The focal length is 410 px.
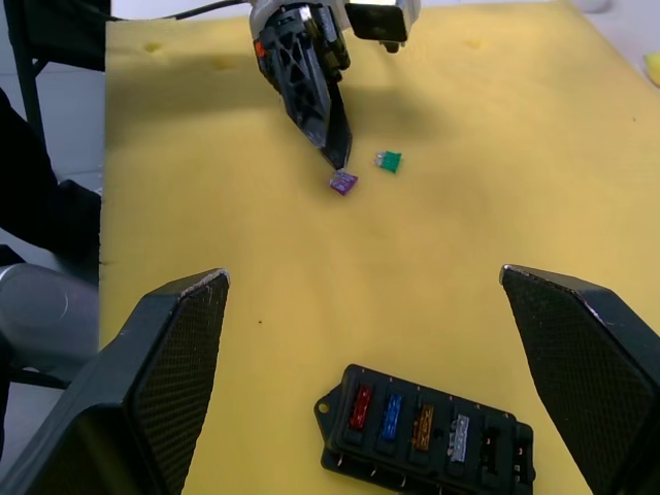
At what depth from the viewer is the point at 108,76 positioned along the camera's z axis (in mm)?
331

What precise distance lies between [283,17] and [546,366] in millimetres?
267

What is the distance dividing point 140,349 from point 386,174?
0.247 meters

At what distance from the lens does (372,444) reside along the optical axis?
0.177 metres

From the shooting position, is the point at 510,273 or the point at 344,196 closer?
the point at 510,273

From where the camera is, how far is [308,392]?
21.2cm

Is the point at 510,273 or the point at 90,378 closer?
the point at 90,378

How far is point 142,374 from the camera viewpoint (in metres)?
0.060

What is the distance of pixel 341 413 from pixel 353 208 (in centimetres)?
13.4

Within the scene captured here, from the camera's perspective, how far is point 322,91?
0.871 ft

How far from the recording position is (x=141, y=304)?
73 millimetres

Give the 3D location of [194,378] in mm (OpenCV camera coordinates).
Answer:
(-26, 26, 78)

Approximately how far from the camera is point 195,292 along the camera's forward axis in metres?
0.082

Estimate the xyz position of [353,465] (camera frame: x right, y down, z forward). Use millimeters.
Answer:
(11, 102, 185)

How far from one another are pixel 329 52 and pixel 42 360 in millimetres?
399

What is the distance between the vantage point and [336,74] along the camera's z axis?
292 millimetres

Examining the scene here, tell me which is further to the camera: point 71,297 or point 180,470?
point 71,297
